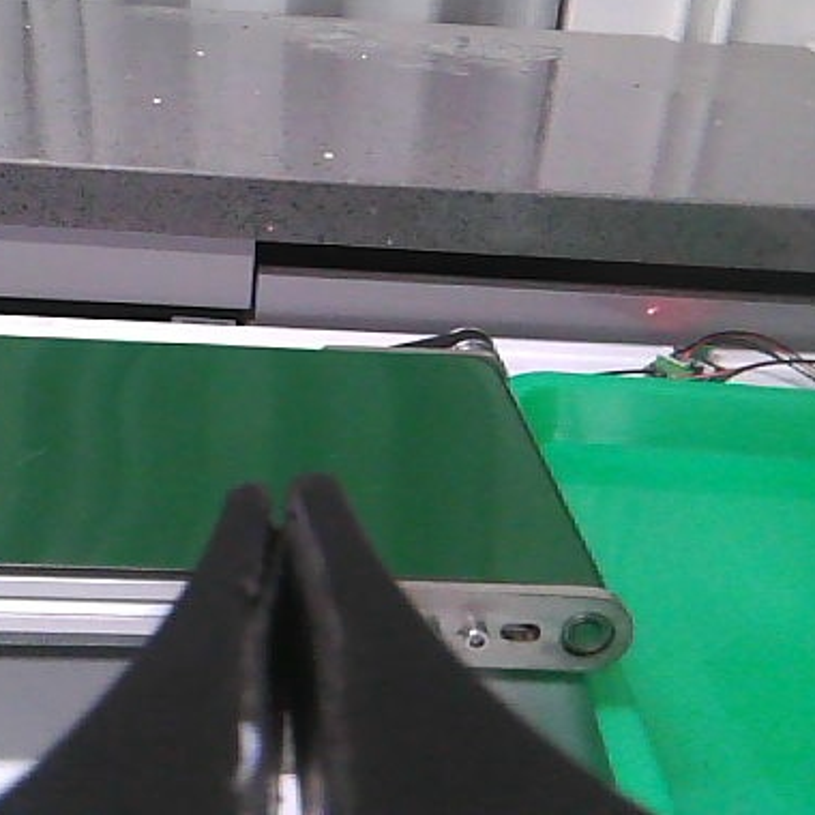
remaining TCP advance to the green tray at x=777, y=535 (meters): 0.299
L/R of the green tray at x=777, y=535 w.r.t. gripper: right
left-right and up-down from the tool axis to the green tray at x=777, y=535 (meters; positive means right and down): [0.215, 0.198]
